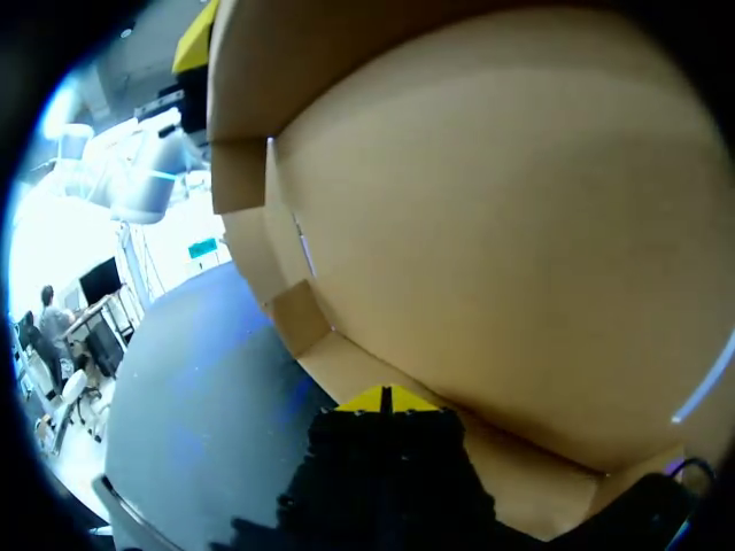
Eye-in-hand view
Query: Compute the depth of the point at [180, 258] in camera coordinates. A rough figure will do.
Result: 1.84m
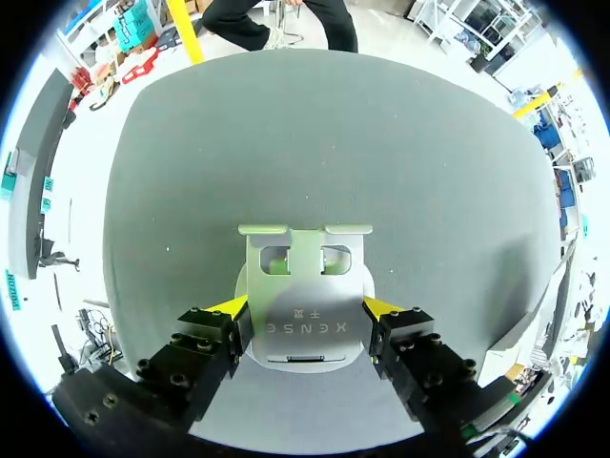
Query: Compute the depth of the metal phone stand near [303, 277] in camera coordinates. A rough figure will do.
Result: 0.10m
